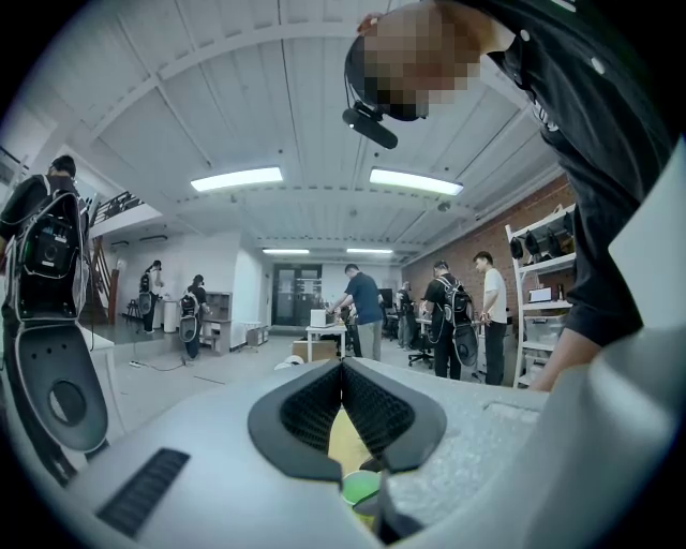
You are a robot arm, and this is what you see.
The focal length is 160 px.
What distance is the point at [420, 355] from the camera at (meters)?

2.732 meters

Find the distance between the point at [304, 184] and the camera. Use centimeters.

228.5 centimeters

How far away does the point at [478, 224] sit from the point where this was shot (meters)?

2.486 meters

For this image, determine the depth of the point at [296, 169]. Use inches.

77.6 inches

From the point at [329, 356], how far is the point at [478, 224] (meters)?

3.598 meters

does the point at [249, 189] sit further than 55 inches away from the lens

yes

